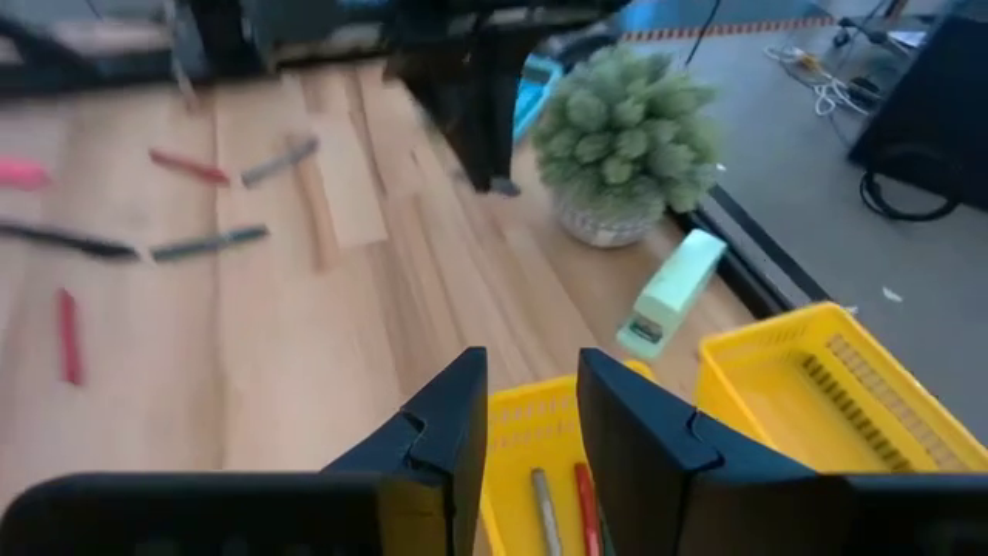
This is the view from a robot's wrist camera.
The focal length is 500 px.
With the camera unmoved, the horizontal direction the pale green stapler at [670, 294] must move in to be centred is left.
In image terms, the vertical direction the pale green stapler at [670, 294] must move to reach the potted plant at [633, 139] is up.
